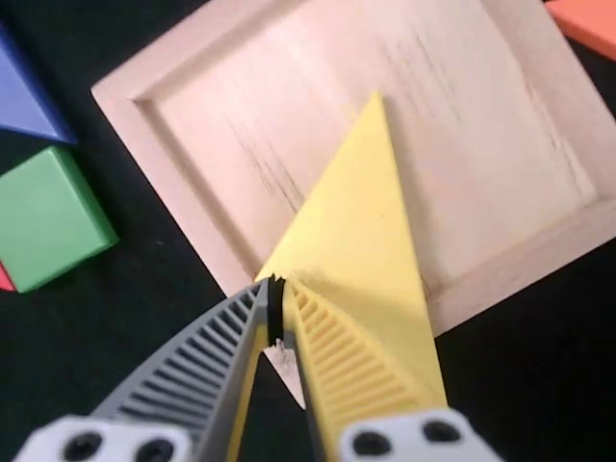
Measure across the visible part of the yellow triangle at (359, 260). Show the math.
Real size: about 3.8 cm
Edge pixels: (282, 277), (413, 249)
Apparent size = sqrt((413 - 282)^2 + (277 - 249)^2) = 134 px
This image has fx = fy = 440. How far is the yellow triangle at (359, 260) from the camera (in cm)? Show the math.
Depth = focal length * real size / apparent size = 440 * 3.8 / 134 = 12.5 cm
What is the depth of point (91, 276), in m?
0.143
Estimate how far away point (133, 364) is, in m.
0.145
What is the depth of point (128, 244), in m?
0.141
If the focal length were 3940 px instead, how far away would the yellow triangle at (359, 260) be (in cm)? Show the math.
Depth = focal length * real size / apparent size = 3940 * 3.8 / 134 = 111.7 cm
